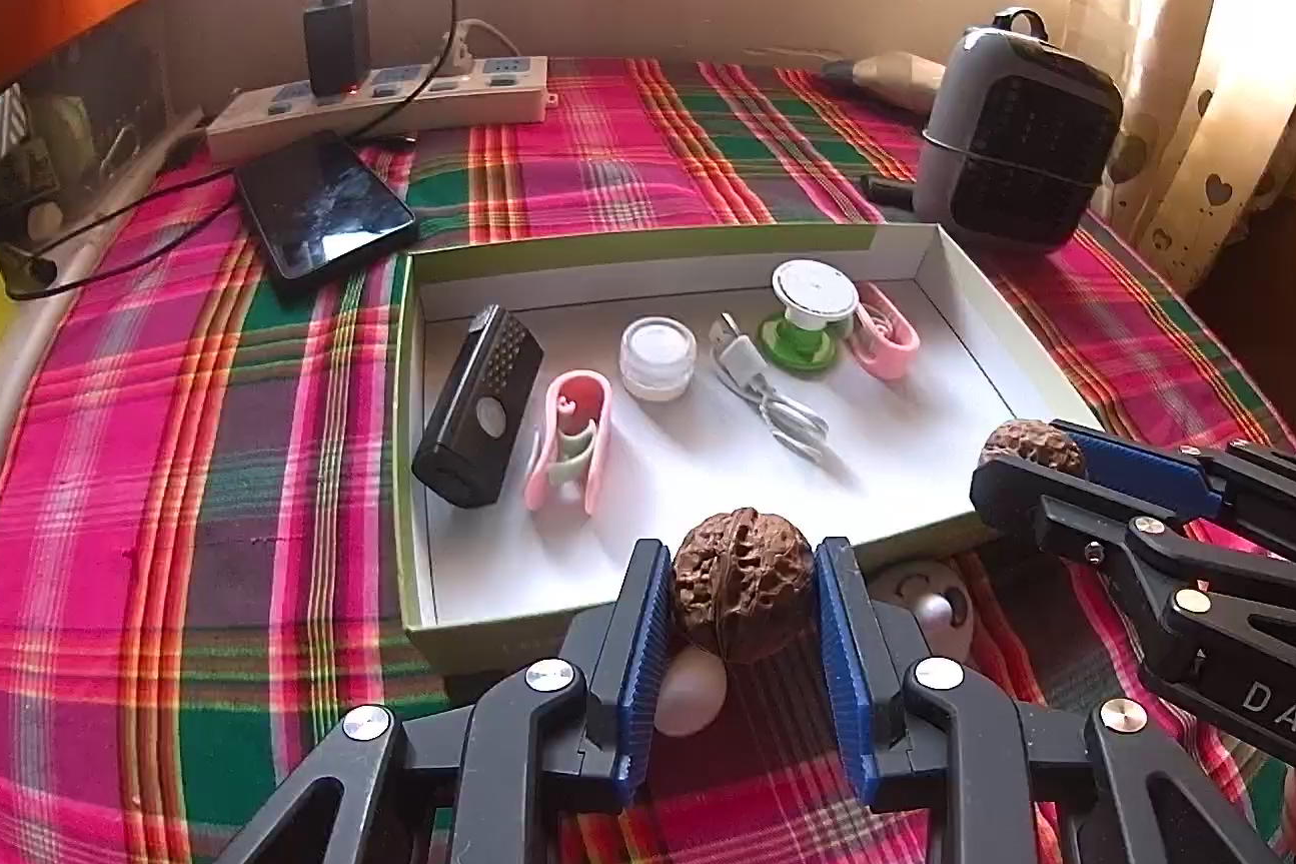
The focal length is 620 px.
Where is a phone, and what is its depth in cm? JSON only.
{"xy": [326, 211], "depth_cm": 25.2}
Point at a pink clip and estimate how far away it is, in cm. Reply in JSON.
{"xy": [568, 452], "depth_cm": 19.1}
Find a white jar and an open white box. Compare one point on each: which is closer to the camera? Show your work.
White jar: pixel (657, 358), depth ~ 21.2 cm
Open white box: pixel (982, 361), depth ~ 27.0 cm
Compare the depths: 21.2 < 27.0
Answer: white jar
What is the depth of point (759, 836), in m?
0.132
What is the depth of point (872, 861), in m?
0.130
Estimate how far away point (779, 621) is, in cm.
10.9
